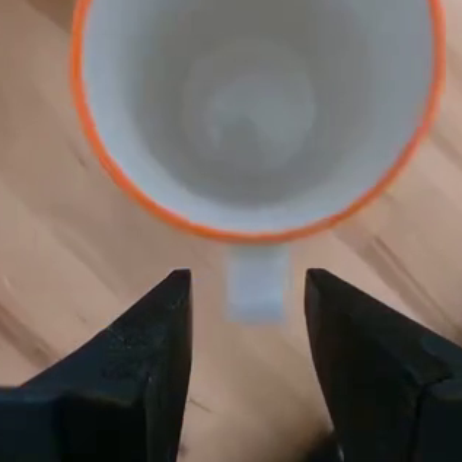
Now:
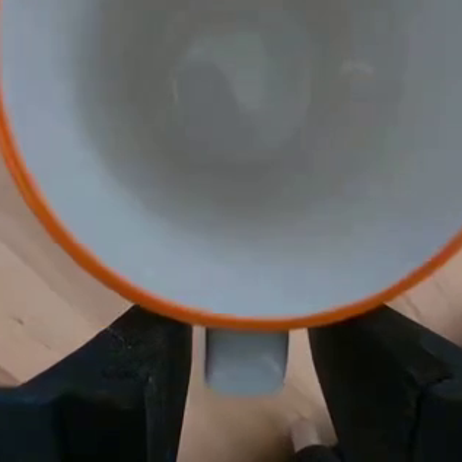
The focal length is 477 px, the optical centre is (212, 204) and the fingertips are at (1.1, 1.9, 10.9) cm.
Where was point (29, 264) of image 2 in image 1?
[91, 269]
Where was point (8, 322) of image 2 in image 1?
[73, 320]
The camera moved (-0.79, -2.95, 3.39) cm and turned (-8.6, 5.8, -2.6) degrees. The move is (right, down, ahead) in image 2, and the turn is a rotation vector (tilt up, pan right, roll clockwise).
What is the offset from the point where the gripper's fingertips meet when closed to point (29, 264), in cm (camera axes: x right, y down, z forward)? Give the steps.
In image 1: (91, 269)
Lens distortion: small
Corrected for the turn = (91, 269) rotated by (8.6, -5.8, 2.6) degrees = (38, 191)
Disparity in y = 191 - 264 = -73 px
Pixels from centre = 191 - 204 = -13 px
Depth = (focal length × move down - pixels from centre × move ahead) / disparity = (477 × (-2.95) - (-13) × 3.39) / (-73) = (-1407.15 - (-44.07)) / (-73) = -1363.08 / (-73) = 18.7 cm
Right of the camera = (x - centre x) × depth / focal length = (29 - 212) × 18.7 / 477 = -7.2 cm
Down from the camera = (y - centre y) × depth / focal length = (264 - 204) × 18.7 / 477 = 2.4 cm
From the fingertips = (right, down, depth) - fingertips = (-7.2, 2.4, 18.7) - (1.1, 1.9, 10.9) = (-8.3, 0.5, 7.8) cm
Between the fingers? no
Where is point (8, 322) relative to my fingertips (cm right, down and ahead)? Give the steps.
In image 1: (73, 320)
Lens distortion: small
Corrected for the turn = (73, 320) rotated by (8.6, -5.8, 2.6) degrees = (19, 241)
Disparity in y = 241 - 322 = -81 px
Pixels from centre = 241 - 204 = 37 px
Depth = (focal length × move down - pixels from centre × move ahead) / disparity = (477 × (-2.95) - 37 × 3.39) / (-81) = (-1407.15 - 125.43) / (-81) = -1532.58 / (-81) = 18.9 cm
Right of the camera = (x - centre x) × depth / focal length = (8 - 212) × 18.9 / 477 = -8.1 cm
Down from the camera = (y - centre y) × depth / focal length = (322 - 204) × 18.9 / 477 = 4.7 cm
From the fingertips = (right, down, depth) - fingertips = (-8.1, 4.7, 18.9) - (1.1, 1.9, 10.9) = (-9.2, 2.8, 8.0) cm
Between the fingers? no
